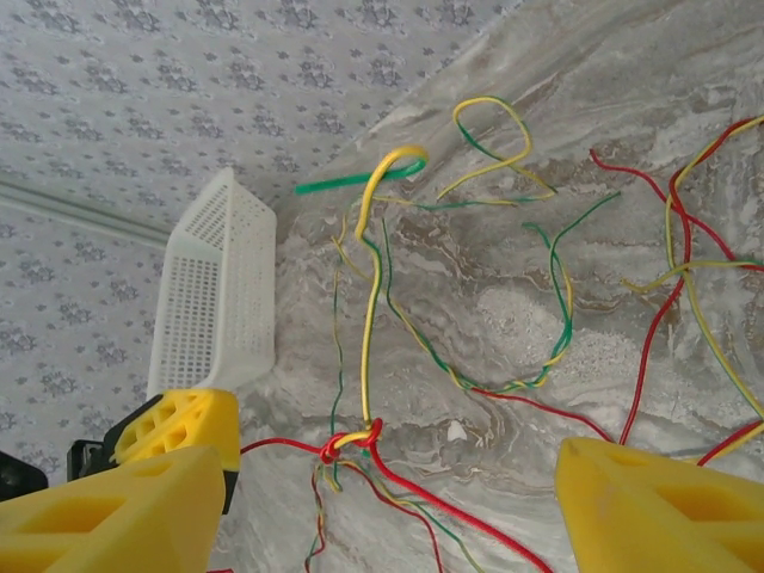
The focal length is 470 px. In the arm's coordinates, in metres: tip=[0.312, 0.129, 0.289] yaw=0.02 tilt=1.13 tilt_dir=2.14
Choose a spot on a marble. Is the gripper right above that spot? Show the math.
Marble: pixel (627, 80)
Spot straight below the gripper: (752, 483)
Gap right in the picture ≈ 0.008 m (measured in the arm's xy plane; from this camera angle, the point appears left of the landing spot)
Gap up in the picture ≈ 0.298 m
Picture right, in the arm's axes = (cos(yaw), sin(yaw)) = (cos(0.02), sin(0.02)) = (1.000, 0.020)
Picture up, in the arm's axes = (-sin(yaw), cos(yaw)) = (-0.020, 1.000)
Move = gap right * picture right + gap up * picture up = 0.008 * (1.000, 0.020) + 0.298 * (-0.020, 1.000) = (0.002, 0.298) m
New position = tip + move = (0.312, 0.129) + (0.002, 0.298) = (0.314, 0.427) m
Distance to move = sqrt(0.002^2 + 0.298^2) = 0.298 m
Lined up (within 0.02 m)? 0.298 >= 0.02, so no
